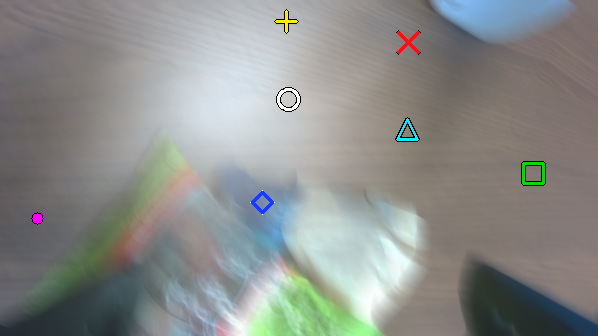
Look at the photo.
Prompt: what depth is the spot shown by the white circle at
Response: approx. 21.7 cm

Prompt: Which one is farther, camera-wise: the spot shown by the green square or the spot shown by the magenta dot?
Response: the spot shown by the green square

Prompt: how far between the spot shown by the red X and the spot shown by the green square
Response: approx. 23.6 cm

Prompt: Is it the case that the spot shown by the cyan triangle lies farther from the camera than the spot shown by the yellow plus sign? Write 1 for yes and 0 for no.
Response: 1

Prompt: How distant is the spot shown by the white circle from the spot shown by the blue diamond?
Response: approx. 7.9 cm

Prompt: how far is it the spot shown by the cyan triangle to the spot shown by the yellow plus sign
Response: approx. 13.6 cm

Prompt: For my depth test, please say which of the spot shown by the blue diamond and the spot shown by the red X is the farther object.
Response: the spot shown by the red X

